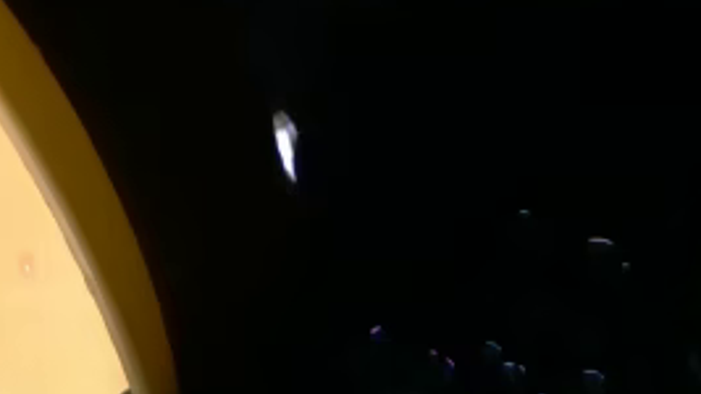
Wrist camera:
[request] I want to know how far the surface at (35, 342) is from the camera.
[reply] 95 millimeters
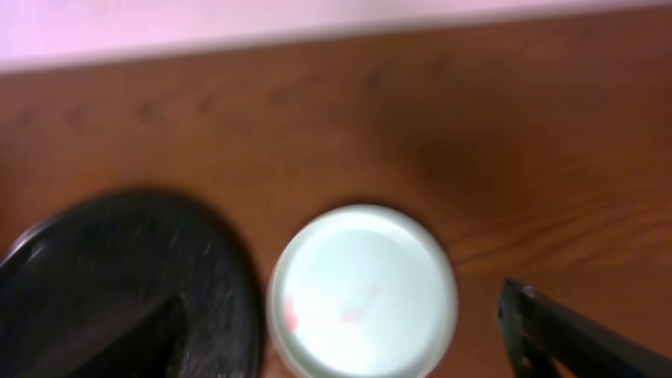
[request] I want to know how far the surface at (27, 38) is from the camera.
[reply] 491 millimeters
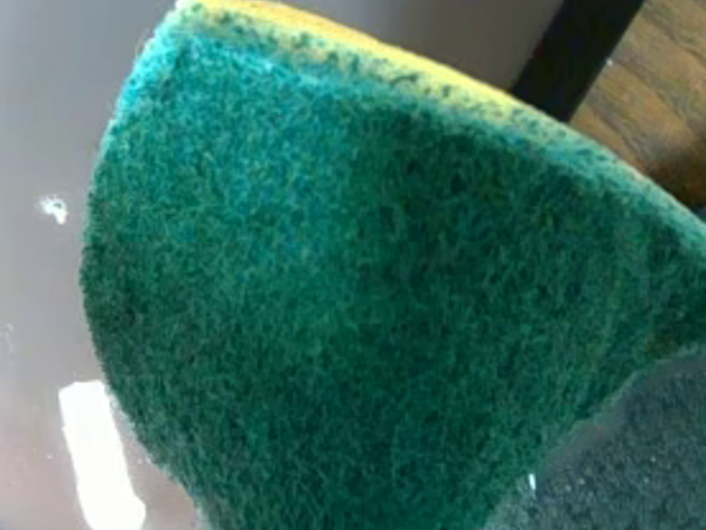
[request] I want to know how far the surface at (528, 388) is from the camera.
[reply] 67 millimeters
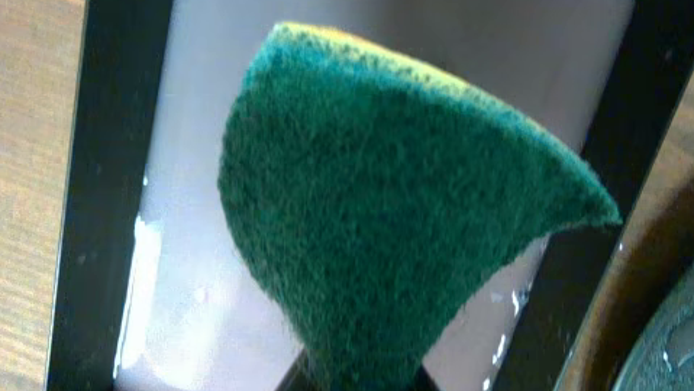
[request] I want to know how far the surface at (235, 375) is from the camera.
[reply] 226 millimeters
